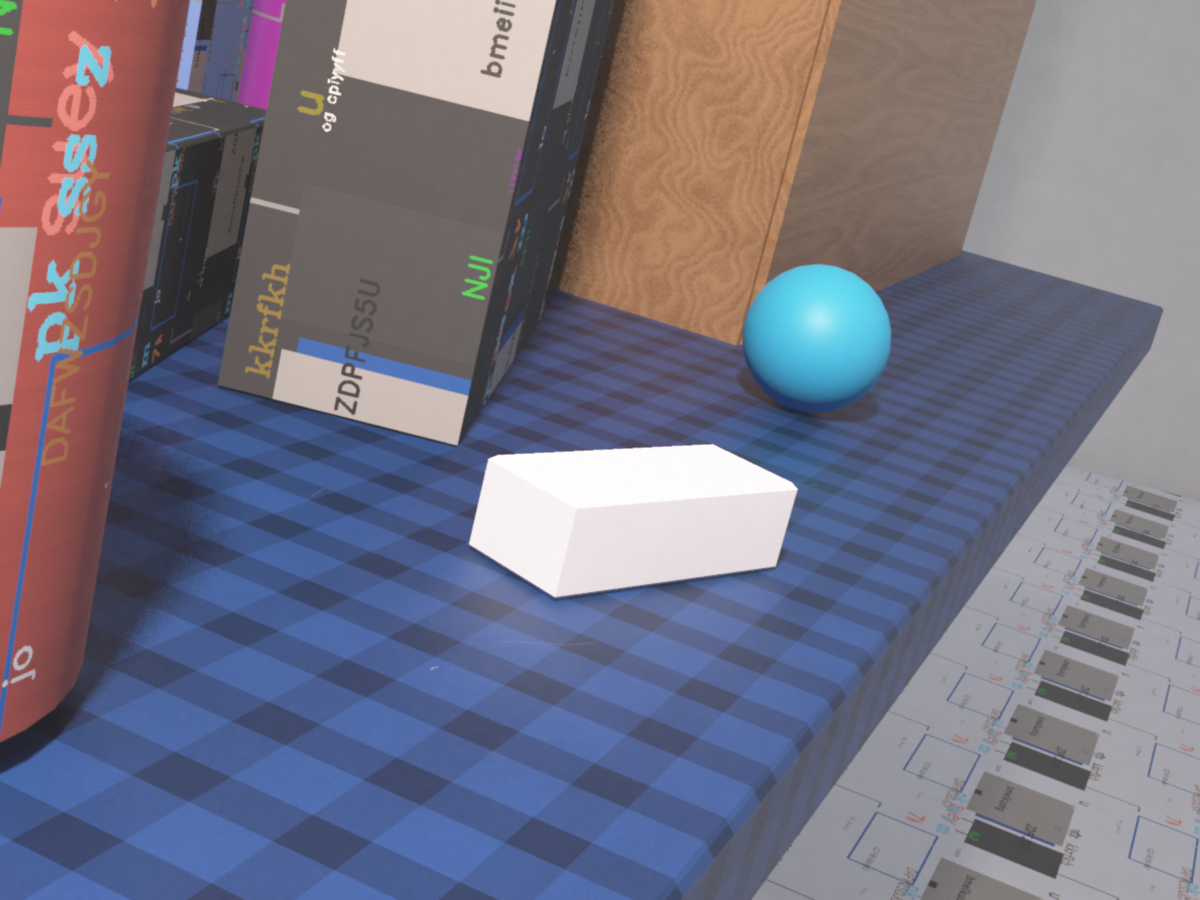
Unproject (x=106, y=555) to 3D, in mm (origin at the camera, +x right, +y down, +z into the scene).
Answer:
(-85, 18, 283)

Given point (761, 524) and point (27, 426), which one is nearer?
point (27, 426)

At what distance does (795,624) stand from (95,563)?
15.4cm

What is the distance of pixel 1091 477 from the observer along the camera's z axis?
352.8cm

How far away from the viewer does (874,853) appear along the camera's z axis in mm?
1651

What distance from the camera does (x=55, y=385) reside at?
0.633ft

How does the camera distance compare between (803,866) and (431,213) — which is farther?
(803,866)

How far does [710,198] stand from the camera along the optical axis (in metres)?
0.587

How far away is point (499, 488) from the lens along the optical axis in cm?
32.0

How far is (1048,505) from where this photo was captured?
3.201 m

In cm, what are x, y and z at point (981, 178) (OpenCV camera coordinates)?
(23.9, -17.0, 103.0)

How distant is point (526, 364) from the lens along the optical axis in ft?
1.604

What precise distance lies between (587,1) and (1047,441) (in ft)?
0.760

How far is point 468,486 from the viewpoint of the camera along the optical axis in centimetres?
36.6

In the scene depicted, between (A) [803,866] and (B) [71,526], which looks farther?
(A) [803,866]

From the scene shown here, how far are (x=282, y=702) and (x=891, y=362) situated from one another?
0.425 metres

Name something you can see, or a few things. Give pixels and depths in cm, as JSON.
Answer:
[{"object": "block", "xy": [629, 517], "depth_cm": 31.7}]

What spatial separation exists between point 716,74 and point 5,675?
1.392 feet
